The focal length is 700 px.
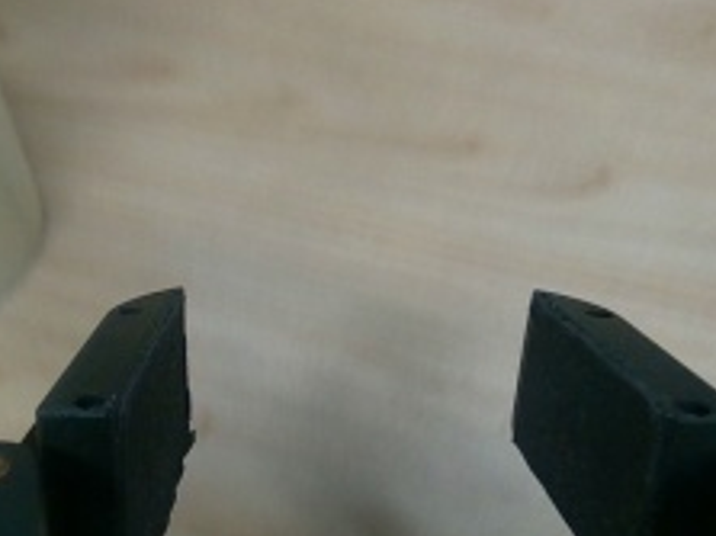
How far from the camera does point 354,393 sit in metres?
0.147

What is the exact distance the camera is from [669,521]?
71 millimetres

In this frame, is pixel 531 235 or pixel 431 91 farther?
pixel 431 91

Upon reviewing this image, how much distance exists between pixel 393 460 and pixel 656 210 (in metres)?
0.094

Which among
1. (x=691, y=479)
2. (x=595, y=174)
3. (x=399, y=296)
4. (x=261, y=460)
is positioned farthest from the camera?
(x=595, y=174)

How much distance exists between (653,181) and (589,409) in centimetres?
12.1

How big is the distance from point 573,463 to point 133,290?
105 mm

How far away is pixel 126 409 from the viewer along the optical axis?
6.8cm

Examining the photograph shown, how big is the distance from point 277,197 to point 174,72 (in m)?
0.051

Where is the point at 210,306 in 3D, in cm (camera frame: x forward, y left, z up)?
(15.4, 3.3, -0.9)

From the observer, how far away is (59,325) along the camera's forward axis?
0.148 meters

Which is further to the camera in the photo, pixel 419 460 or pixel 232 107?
pixel 232 107

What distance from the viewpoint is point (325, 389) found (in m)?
0.147

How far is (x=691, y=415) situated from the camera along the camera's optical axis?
0.234 feet

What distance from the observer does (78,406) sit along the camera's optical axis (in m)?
0.066

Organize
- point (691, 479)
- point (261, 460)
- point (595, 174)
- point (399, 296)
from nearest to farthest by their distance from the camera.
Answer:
point (691, 479) → point (261, 460) → point (399, 296) → point (595, 174)

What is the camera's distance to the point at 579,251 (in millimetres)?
173

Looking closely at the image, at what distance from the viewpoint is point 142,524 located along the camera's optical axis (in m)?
0.072

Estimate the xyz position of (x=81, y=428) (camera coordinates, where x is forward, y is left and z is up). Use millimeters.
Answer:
(64, 27, -15)

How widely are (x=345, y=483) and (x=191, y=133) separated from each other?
0.098 m

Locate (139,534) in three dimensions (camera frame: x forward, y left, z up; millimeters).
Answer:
(71, 23, -29)

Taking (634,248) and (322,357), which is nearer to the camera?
(322,357)

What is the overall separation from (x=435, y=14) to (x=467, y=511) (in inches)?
5.68
